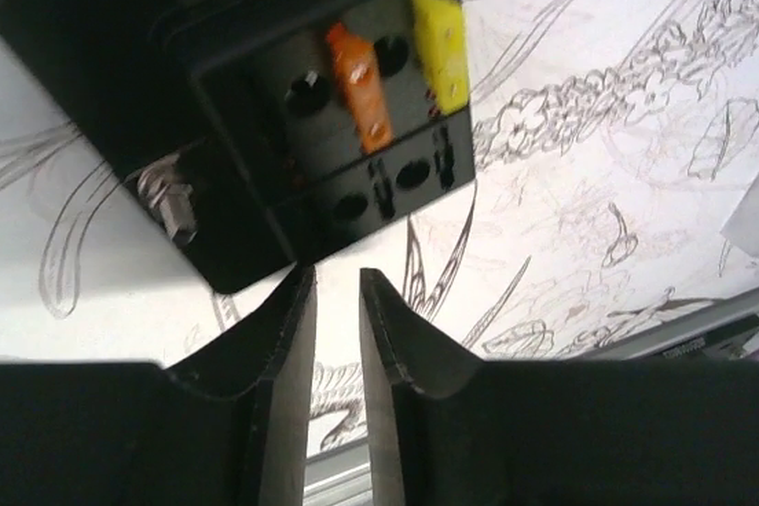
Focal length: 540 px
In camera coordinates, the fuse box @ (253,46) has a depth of 8 cm.
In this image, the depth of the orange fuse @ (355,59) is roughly 8 cm.
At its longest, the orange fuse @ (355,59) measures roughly 2 cm.
